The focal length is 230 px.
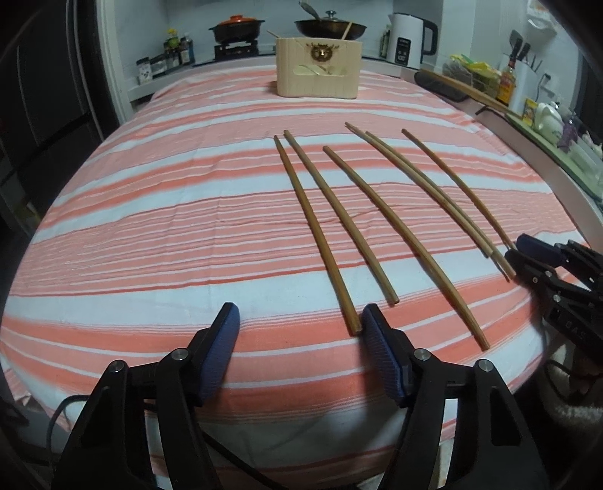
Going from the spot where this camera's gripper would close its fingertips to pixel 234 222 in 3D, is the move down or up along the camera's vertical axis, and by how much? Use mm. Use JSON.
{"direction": "up", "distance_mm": 54}

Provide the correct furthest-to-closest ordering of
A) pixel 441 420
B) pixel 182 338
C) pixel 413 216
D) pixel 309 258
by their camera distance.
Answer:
1. pixel 413 216
2. pixel 309 258
3. pixel 182 338
4. pixel 441 420

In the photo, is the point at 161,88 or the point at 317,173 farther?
the point at 161,88

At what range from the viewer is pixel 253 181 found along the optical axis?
0.197m

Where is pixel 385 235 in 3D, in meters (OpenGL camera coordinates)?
(0.061, 0.010, -0.156)

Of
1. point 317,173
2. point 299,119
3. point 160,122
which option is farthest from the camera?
point 160,122

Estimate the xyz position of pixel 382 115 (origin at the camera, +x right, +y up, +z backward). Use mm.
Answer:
(138, 221, -321)

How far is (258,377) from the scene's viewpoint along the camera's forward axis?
0.321 ft

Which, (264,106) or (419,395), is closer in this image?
(419,395)

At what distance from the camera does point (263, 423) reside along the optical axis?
3.26 inches

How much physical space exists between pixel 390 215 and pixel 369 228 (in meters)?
0.022

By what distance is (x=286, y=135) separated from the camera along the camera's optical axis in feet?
0.827

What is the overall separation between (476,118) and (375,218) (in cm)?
51.3

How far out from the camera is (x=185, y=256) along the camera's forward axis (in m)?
0.145

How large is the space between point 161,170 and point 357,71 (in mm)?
384

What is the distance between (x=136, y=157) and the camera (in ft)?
0.821

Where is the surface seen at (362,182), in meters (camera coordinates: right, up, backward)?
(0.055, 0.058, -0.192)

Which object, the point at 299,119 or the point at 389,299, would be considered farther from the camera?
the point at 299,119

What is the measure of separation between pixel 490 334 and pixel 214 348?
0.504 feet

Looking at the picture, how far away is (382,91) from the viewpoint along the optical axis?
17.47 inches

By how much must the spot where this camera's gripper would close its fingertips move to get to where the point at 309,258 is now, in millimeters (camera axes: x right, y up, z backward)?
(7, 29, -14)

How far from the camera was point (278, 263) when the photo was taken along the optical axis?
142 mm

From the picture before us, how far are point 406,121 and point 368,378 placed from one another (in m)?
0.377

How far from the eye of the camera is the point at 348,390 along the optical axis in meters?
0.093

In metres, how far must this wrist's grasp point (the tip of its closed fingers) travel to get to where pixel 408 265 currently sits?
0.076

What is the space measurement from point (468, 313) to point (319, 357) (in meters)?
0.095

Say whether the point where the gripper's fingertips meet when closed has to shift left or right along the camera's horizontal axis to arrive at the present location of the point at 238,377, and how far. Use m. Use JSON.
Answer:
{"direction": "left", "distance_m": 0.029}
